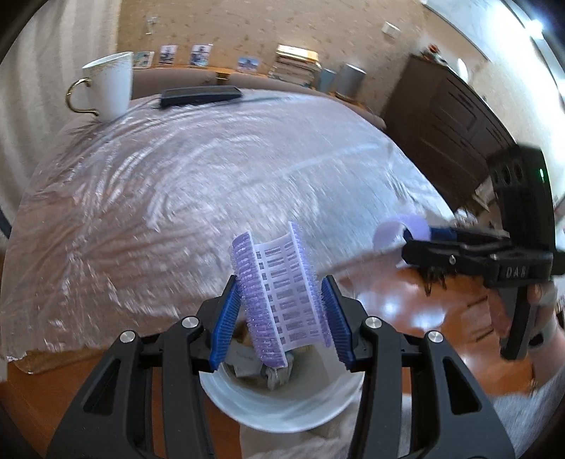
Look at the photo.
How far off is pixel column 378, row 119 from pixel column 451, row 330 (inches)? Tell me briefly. As the crow flies, pixel column 451, row 330 to pixel column 378, row 119 is 48.3 in.
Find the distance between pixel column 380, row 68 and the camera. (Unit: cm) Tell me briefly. Pixel column 380, row 68 sits 98.5 cm from the camera.
